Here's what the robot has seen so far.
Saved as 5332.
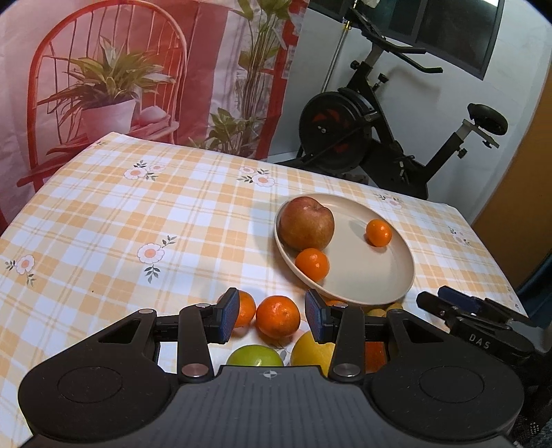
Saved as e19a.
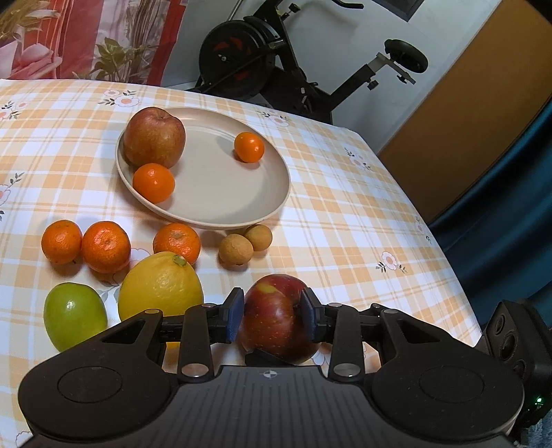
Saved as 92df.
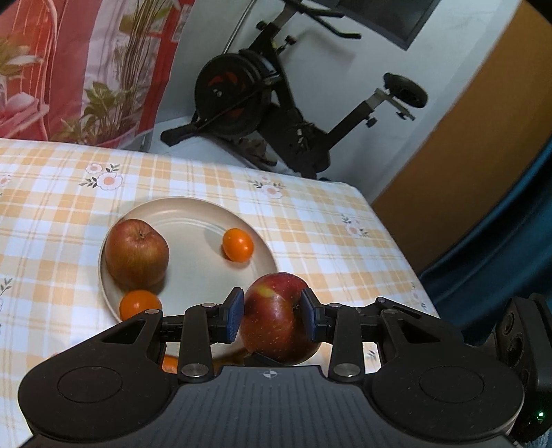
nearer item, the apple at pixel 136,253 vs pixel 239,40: the apple at pixel 136,253
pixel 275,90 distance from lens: 1083 mm
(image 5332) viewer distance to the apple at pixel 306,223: 279 mm
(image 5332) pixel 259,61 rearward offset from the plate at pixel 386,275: 417 mm
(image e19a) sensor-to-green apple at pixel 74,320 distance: 108 mm
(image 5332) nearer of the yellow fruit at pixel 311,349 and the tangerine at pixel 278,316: the yellow fruit
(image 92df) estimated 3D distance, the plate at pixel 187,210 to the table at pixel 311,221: 216 mm
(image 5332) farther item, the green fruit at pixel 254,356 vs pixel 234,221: pixel 234,221
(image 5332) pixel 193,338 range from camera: 78 mm
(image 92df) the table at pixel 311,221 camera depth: 438 mm
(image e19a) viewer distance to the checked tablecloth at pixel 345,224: 336 mm
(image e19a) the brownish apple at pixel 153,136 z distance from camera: 206 mm
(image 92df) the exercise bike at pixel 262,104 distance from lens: 1125 mm
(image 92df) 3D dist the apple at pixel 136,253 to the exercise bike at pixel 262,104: 1125 mm
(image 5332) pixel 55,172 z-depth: 413 mm
